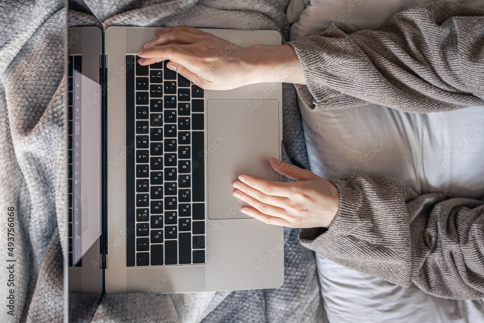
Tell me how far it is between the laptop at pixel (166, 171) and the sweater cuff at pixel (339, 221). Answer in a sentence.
The estimated distance from the sweater cuff at pixel (339, 221) to the laptop at pixel (166, 171) is 9.6 in.

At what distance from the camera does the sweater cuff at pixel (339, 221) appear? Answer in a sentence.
From where the picture was taken, the sweater cuff at pixel (339, 221) is about 21.5 in away.

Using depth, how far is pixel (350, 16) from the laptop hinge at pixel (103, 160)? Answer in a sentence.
The actual distance between pixel (350, 16) and the laptop hinge at pixel (103, 160) is close to 16.4 in.

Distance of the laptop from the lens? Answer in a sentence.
The scene depth at the laptop is 20.5 in.

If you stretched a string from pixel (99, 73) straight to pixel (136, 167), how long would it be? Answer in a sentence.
The vector from pixel (99, 73) to pixel (136, 167) has a length of 5.0 in.

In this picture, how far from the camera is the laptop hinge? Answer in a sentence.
The laptop hinge appears at a camera distance of 19.9 in.

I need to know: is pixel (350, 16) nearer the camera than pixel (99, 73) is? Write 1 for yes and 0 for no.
0

